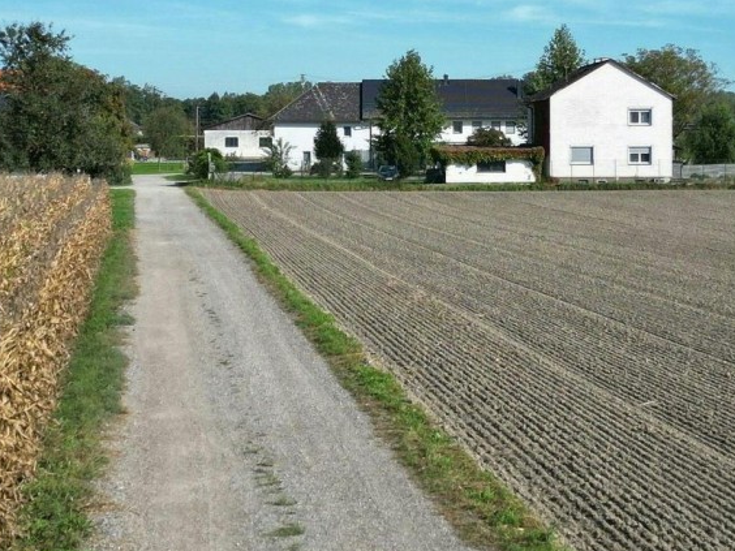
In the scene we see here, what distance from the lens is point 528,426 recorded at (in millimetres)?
12397

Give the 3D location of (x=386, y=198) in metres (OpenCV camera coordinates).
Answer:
(0.79, -3.29, 60.92)

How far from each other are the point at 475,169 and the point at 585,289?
53622 millimetres

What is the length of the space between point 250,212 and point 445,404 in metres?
36.4

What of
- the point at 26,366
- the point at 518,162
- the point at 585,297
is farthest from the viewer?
the point at 518,162

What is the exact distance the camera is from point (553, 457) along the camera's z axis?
11106mm

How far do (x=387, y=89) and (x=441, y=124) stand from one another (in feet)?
11.7

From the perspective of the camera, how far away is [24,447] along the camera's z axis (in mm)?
9966

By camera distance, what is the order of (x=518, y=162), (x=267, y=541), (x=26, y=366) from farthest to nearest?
(x=518, y=162), (x=26, y=366), (x=267, y=541)

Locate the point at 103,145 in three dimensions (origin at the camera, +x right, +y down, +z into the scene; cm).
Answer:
(-953, -468, 5033)

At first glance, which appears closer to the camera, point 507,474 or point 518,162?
point 507,474

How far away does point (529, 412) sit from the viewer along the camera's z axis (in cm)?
1307

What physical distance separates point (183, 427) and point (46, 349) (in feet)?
4.63

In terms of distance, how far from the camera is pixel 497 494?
9923mm

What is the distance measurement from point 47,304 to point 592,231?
2841 centimetres

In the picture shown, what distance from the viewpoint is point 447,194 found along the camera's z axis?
64.9 metres

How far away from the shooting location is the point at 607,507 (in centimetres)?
958

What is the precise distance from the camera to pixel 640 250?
108 ft

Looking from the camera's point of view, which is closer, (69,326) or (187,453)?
(187,453)

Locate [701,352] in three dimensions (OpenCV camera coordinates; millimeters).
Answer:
(3953, 924, 16759)

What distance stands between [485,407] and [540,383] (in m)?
1.49

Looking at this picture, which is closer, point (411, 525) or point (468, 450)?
point (411, 525)

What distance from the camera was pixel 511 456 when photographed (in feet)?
36.7
